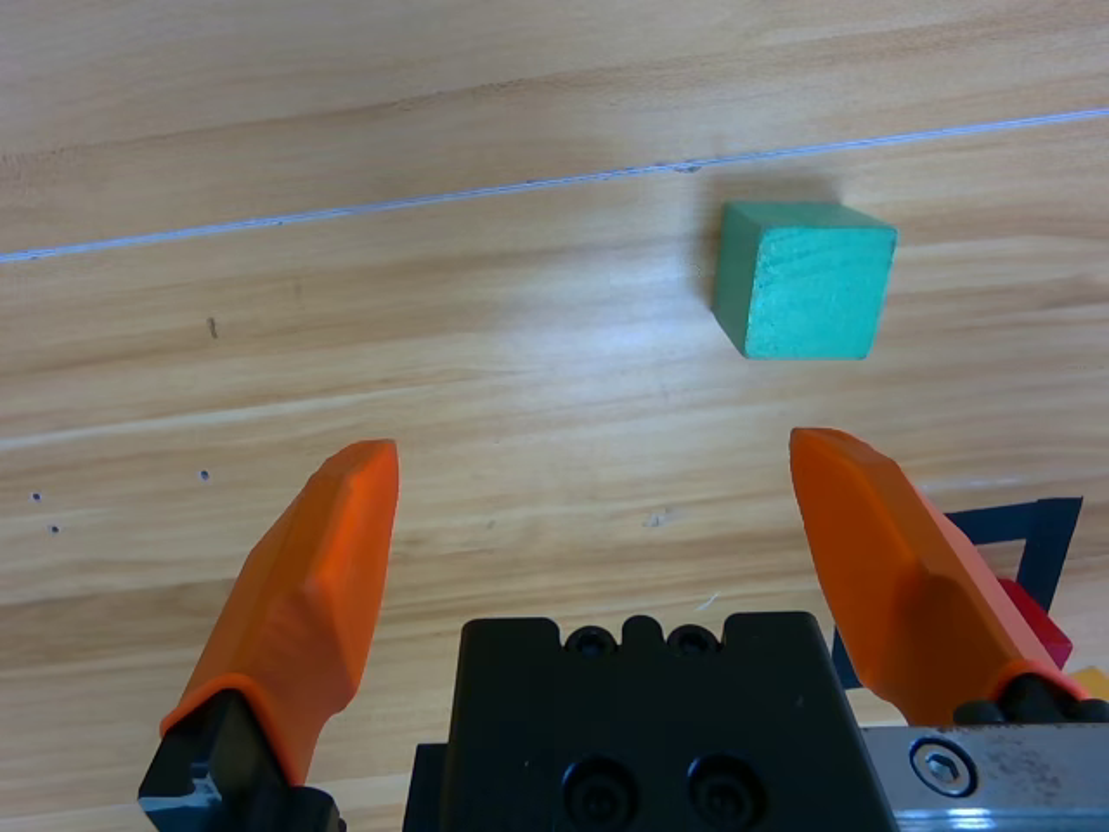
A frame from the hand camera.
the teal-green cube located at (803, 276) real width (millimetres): 51
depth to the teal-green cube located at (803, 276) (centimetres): 19.7
